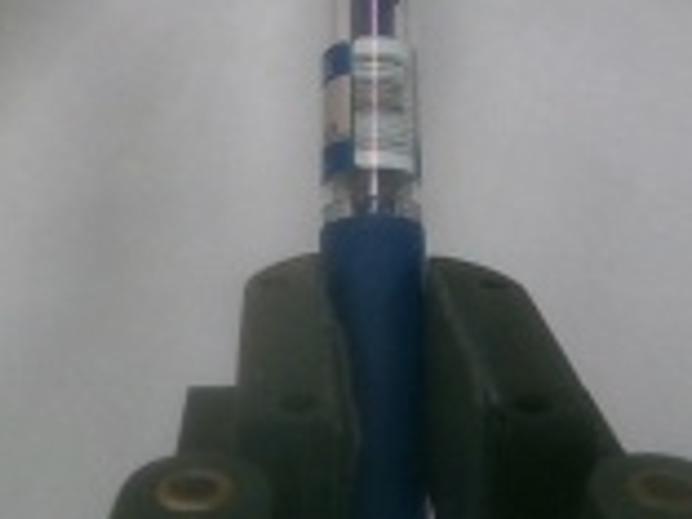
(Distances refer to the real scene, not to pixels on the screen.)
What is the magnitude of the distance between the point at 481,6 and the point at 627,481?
5.11 inches

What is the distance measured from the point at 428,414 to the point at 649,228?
0.10 m

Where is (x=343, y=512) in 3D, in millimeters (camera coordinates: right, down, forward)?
(0, 19, 74)

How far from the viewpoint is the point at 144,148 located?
0.515 ft

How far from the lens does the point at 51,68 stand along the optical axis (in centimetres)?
15.9

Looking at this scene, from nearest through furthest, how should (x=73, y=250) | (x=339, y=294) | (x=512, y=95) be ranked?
1. (x=339, y=294)
2. (x=73, y=250)
3. (x=512, y=95)

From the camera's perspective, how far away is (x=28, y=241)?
0.481 feet

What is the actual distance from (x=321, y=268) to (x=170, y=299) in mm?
60

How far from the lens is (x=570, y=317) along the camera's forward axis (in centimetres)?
16.2

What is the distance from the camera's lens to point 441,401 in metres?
0.09

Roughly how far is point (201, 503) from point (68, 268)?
3.46 inches

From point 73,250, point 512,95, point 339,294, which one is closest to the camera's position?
point 339,294

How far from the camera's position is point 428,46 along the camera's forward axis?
0.18 meters

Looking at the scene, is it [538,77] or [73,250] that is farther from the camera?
[538,77]

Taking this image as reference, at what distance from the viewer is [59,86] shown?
0.16 m

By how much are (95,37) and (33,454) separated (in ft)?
0.23

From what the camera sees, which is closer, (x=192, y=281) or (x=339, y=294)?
(x=339, y=294)

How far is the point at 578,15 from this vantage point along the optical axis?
188 millimetres

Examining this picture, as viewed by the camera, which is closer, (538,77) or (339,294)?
(339,294)

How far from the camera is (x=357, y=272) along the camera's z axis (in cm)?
8.9

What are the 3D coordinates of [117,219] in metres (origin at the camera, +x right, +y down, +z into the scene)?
(-0.036, -0.006, 0.151)

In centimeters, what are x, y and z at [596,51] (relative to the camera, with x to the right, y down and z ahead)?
(4.7, -3.9, 18.6)

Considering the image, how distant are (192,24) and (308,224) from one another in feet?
0.14
